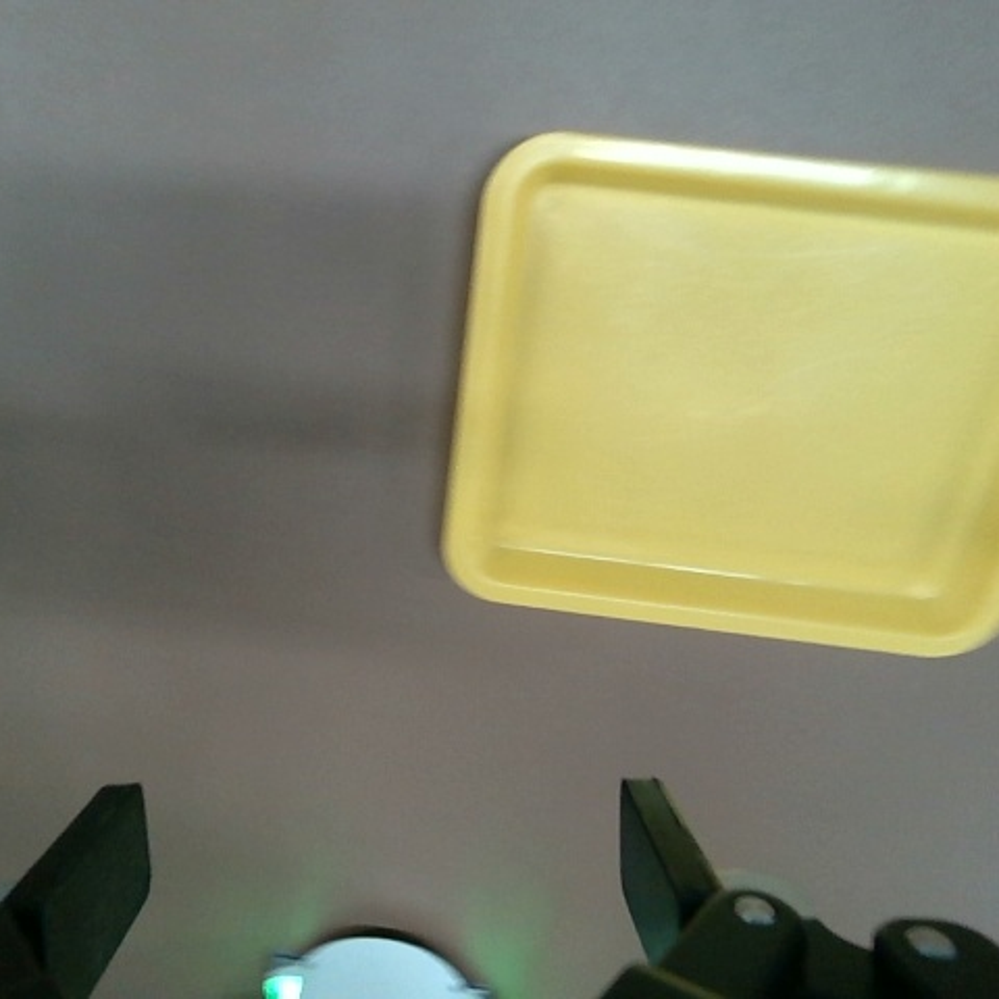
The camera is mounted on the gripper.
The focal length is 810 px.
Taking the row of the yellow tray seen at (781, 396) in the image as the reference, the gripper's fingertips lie below it.
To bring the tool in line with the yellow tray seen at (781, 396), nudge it right.
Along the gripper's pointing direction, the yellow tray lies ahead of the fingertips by 30.0 cm.
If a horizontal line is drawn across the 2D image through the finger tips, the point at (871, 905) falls below it.
